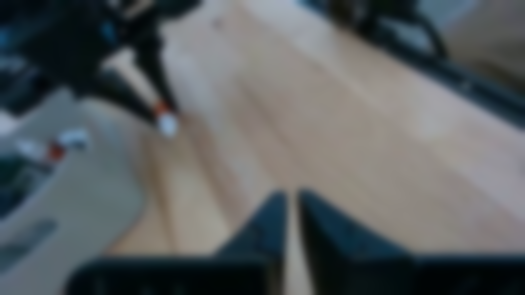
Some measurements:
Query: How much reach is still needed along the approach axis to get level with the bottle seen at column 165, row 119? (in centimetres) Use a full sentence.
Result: In the pointing direction, the distance still to close between the jaws and the bottle seen at column 165, row 119 is 15.7cm.
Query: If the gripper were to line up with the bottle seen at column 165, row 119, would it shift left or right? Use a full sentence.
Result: Relative to the gripper, the bottle seen at column 165, row 119 is on the left.
